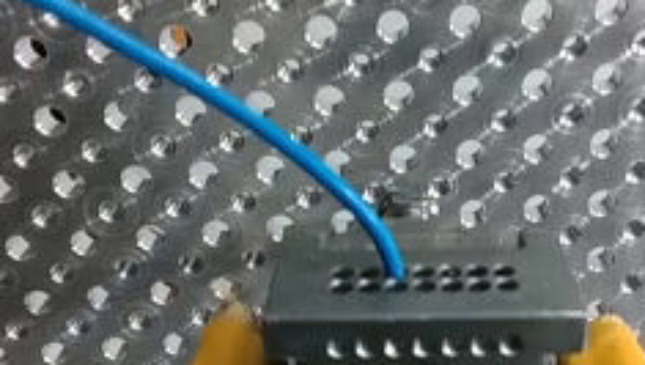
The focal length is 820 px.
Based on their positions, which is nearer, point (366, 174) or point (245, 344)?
point (245, 344)

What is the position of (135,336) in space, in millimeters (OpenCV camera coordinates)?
(-61, 51, 279)

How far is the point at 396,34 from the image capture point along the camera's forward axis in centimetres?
23.1

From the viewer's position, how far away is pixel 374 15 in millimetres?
230

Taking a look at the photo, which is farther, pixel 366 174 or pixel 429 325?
pixel 366 174

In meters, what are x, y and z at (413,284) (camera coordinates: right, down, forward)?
(0.012, 0.014, 0.112)

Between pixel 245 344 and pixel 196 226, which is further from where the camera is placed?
pixel 196 226

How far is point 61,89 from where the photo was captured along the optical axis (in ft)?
0.80

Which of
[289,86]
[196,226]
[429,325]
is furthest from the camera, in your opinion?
[196,226]

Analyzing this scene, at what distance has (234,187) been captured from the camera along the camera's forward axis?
0.25 m

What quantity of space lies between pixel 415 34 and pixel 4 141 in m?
0.12

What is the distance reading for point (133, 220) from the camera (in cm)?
26.1

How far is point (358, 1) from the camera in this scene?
0.23m

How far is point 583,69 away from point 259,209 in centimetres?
10.5

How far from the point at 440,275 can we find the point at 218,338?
3.5 cm

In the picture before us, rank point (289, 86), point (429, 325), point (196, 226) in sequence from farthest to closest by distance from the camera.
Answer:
point (196, 226) → point (289, 86) → point (429, 325)

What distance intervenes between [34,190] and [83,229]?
0.02 meters

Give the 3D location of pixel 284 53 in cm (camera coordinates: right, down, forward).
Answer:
(-1.1, -3.6, 23.6)

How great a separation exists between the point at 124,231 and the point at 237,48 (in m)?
0.07

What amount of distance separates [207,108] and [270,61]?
2.4 centimetres

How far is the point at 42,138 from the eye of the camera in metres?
0.25

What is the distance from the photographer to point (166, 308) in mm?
274

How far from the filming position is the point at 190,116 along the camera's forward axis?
247 millimetres
